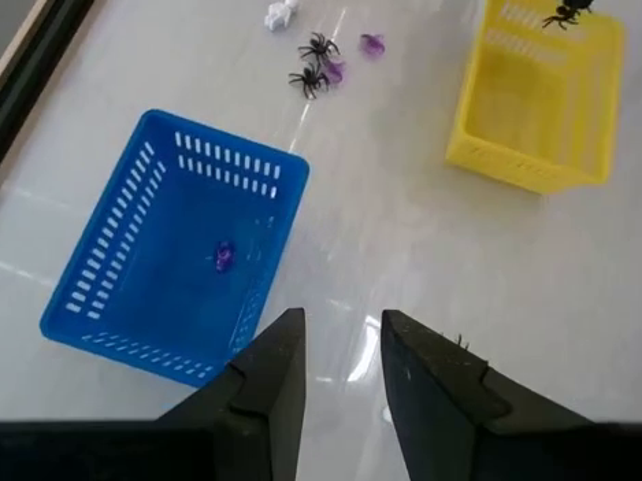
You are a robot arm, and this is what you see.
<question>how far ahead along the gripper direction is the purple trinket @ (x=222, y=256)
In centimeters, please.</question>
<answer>Approximately 20.2 cm.</answer>
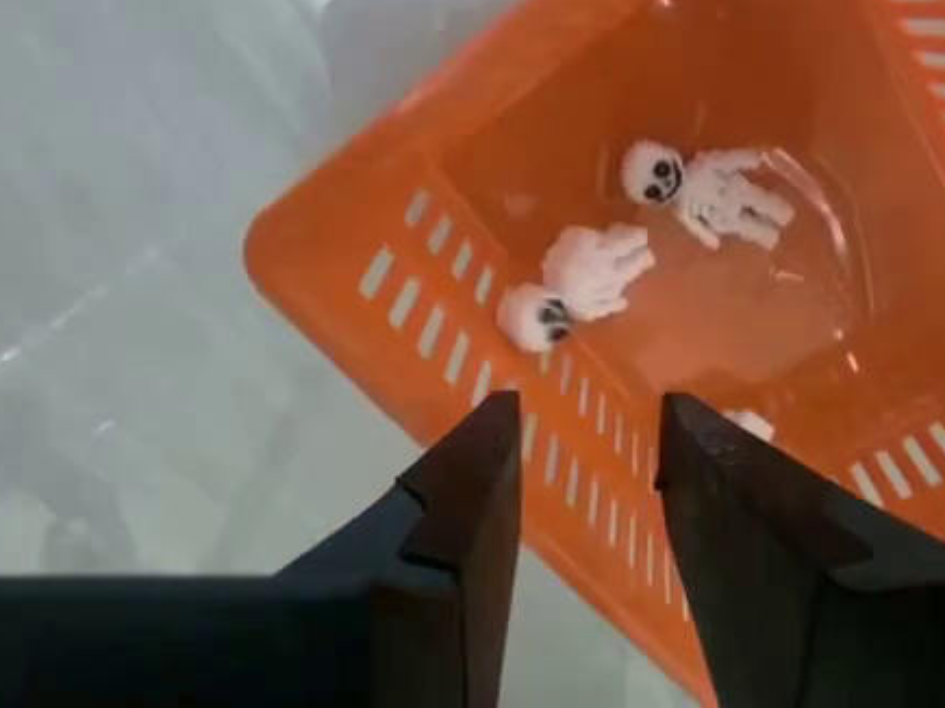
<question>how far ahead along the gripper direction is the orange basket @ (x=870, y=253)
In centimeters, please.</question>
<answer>Approximately 5.5 cm.</answer>
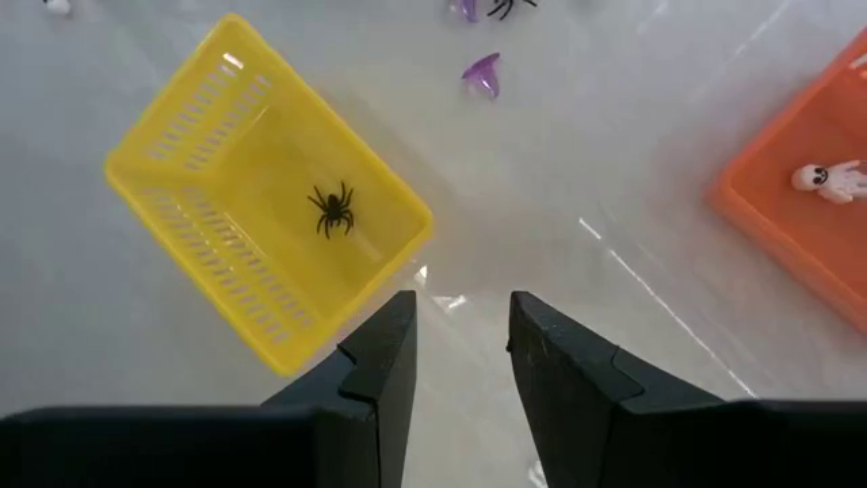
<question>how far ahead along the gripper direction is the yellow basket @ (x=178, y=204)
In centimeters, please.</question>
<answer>Approximately 15.0 cm.</answer>
